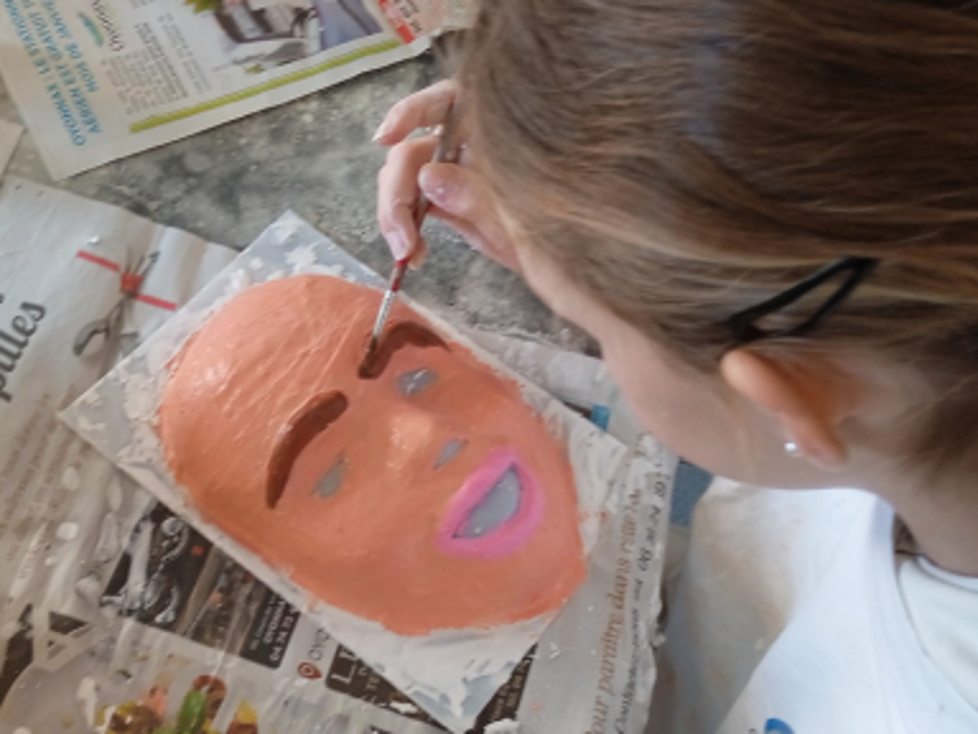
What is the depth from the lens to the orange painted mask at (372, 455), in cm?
72.5
